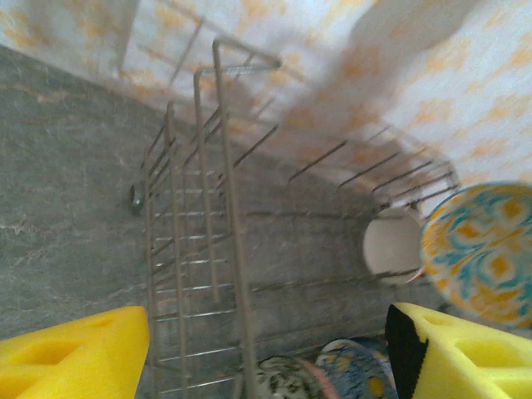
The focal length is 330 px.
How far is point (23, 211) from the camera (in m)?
0.343
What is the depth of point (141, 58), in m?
0.403
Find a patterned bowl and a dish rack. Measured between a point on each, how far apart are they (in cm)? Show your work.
Patterned bowl: at (477, 233), depth ≈ 29.3 cm
Dish rack: at (259, 276), depth ≈ 46.8 cm
Difference in the image plane ≈ 21.3 cm
Depth difference = 46.8 - 29.3 = 17.5 cm
Distance = sqrt(difference in the image plane^2 + depth difference^2) = sqrt(21.3^2 + 17.5^2) = 27.6 cm
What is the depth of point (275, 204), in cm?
53.1
